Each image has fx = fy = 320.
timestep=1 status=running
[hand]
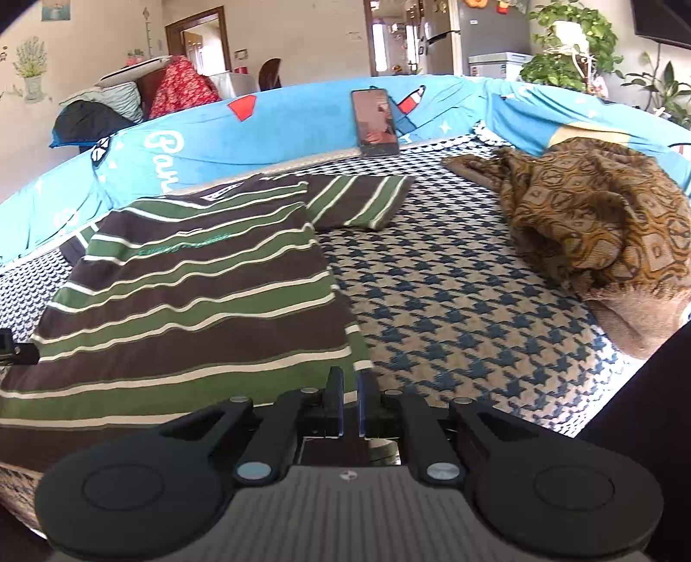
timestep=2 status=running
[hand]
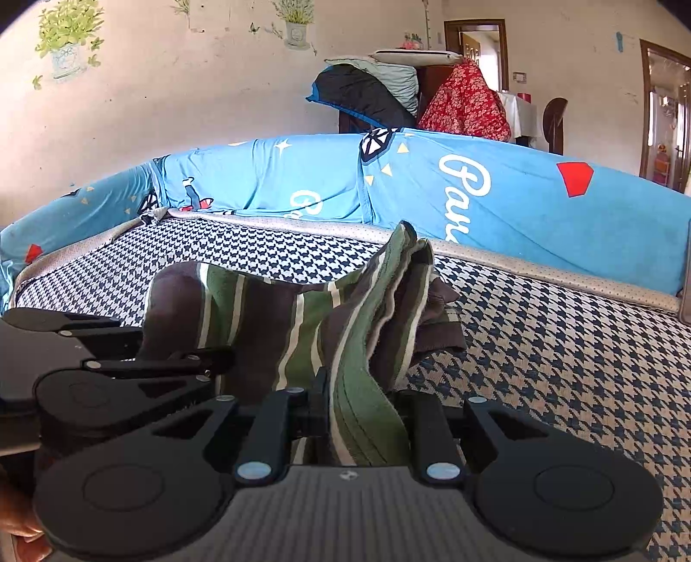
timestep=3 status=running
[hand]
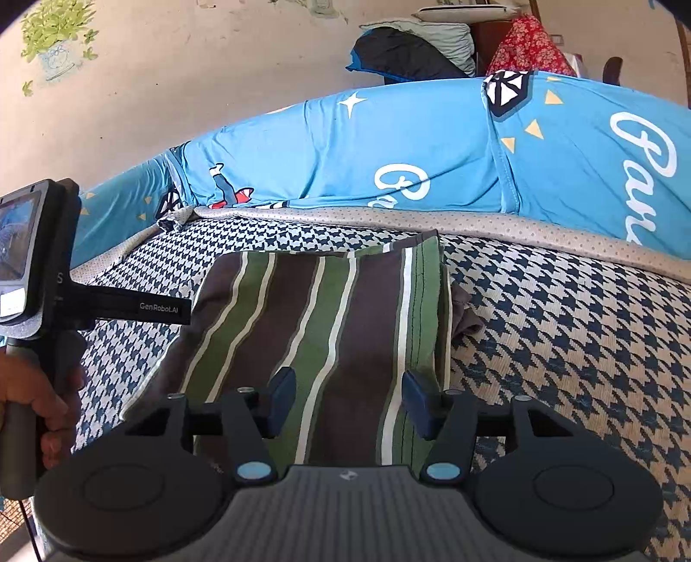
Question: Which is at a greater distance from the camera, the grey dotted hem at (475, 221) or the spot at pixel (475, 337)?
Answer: the grey dotted hem at (475, 221)

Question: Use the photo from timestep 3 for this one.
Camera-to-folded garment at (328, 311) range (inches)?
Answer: 9.4 in

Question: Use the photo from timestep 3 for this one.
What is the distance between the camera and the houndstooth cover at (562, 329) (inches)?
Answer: 7.6 in

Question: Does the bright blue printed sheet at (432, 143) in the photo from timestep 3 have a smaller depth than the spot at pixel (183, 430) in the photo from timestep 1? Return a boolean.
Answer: false

